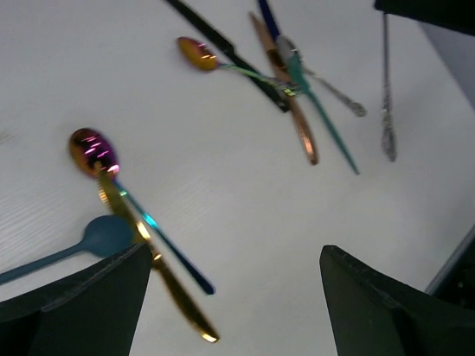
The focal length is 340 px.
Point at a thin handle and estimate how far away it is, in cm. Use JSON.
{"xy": [202, 281], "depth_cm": 35.2}
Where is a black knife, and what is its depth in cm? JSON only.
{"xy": [208, 30], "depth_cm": 40.4}
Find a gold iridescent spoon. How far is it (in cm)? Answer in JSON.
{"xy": [197, 54], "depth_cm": 37.7}
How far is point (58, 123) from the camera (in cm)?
32.7
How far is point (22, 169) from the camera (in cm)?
30.9
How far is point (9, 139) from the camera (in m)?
0.309
